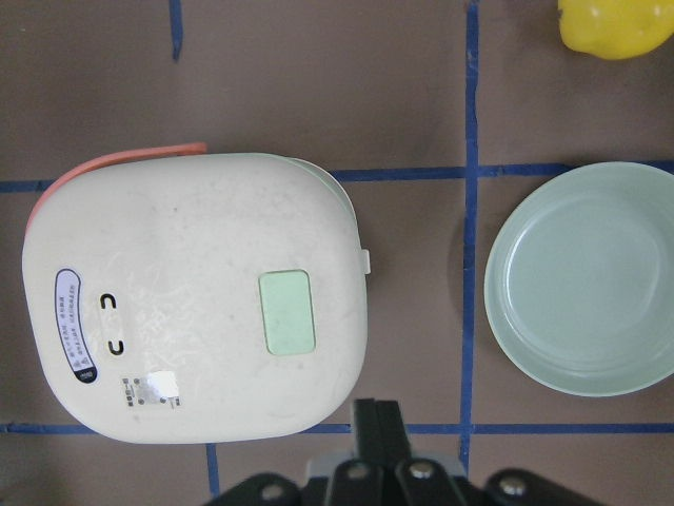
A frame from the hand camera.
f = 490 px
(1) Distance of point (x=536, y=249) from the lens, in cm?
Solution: 41.2
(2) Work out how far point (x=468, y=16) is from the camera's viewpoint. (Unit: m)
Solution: 0.389
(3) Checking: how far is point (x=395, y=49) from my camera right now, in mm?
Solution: 397
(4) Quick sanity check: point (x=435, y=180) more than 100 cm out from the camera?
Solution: no
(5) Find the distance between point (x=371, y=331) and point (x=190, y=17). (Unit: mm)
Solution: 310
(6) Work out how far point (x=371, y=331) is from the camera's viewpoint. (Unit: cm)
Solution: 44.6
